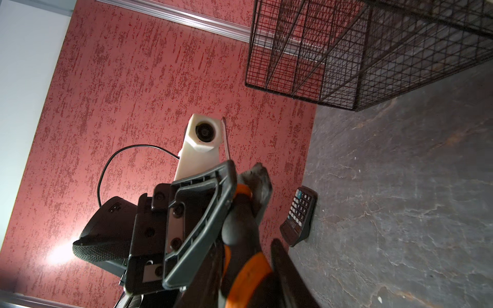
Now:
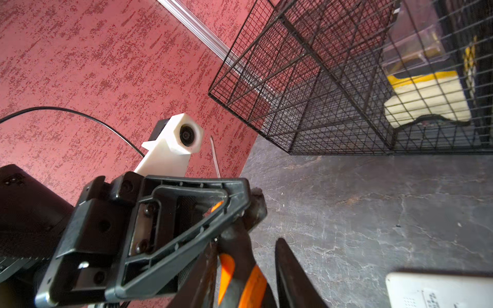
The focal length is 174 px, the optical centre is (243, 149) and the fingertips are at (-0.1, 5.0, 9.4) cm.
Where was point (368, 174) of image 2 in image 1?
[475, 95]
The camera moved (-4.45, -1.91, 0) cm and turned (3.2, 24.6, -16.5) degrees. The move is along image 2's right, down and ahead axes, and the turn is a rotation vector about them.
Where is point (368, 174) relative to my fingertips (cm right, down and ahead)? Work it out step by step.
Same point in image 1: (475, 95)
Lens distortion: small
Corrected for the turn = (475, 95) rotated by (-3.2, -24.6, 16.5) degrees = (340, 158)
Parallax in x = 340 - 368 = -28 px
Pixels from centre = 340 - 243 = 97 px
Depth = (focal length * move right - pixels from centre * move ahead) / parallax = (174 * (-4.45) - 97 * 0) / (-28) = (-774.3 - 0) / (-28) = -774.3 / (-28) = 27.7 cm
Right of the camera ≈ 20.0 cm
Down from the camera ≈ 3.7 cm
Offset = (right, down, depth) - fingertips = (20.0, 3.7, 27.7) - (-0.1, 5.0, 9.4) = (20.1, -1.3, 18.3) cm
Between the fingers? no
